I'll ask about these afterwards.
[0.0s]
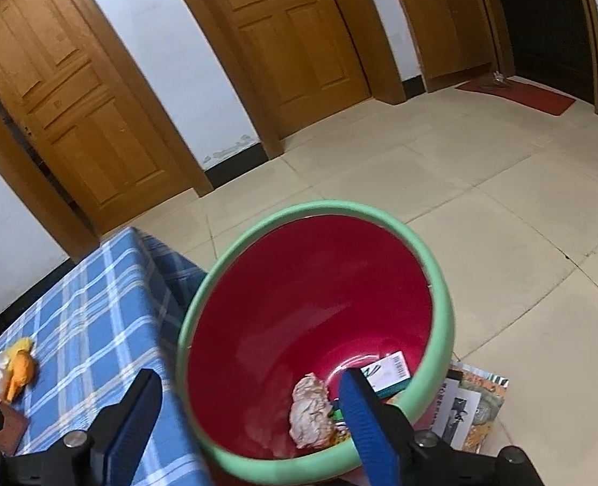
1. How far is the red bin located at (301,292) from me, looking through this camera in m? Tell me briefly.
0.38 m or so.
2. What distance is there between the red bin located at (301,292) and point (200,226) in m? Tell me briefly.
Around 1.28 m, point to point.
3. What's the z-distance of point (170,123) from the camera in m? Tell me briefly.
1.54 m or so.
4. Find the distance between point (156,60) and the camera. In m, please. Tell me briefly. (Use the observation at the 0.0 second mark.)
Looks like 1.34 m.
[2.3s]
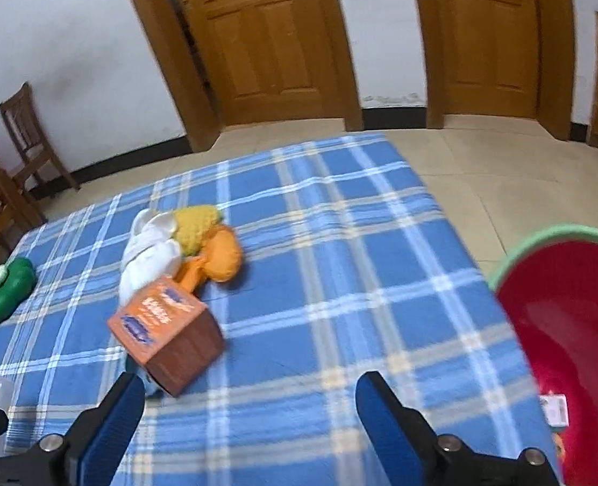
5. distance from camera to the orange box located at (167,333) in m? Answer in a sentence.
It's 0.15 m away.
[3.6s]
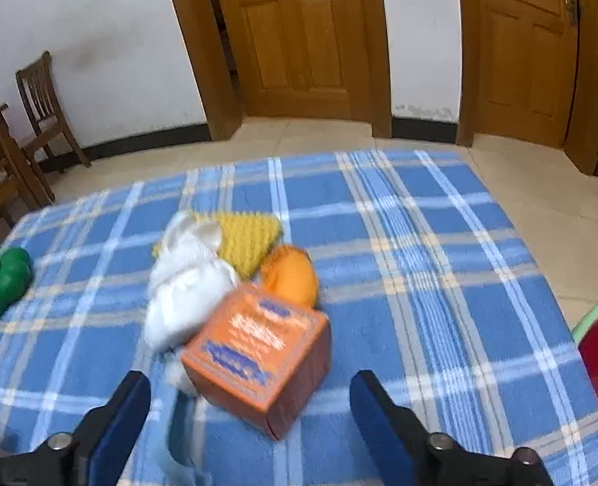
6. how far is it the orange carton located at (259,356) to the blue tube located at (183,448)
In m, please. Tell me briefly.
roughly 0.07 m
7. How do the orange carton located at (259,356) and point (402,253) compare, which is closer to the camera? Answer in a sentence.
The orange carton located at (259,356) is the nearer one.
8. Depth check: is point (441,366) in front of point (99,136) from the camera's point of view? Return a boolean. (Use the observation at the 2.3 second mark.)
True
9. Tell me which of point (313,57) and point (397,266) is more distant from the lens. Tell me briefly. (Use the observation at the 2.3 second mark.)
Point (313,57).
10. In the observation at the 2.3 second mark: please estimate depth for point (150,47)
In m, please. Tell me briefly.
1.41 m.
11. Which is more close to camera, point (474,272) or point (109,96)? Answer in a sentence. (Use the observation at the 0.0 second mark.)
Point (474,272) is closer.
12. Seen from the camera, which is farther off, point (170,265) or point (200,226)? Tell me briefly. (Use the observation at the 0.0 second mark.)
Point (200,226), by depth.
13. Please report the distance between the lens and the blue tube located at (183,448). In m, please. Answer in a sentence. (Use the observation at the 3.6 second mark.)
The camera is 0.13 m from the blue tube located at (183,448).
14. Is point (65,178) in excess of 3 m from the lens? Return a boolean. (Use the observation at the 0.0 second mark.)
False
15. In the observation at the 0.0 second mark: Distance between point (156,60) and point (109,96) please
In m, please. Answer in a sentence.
My estimate is 0.41 m.
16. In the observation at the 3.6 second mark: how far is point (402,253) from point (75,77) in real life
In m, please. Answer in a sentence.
I'd say 2.21 m.
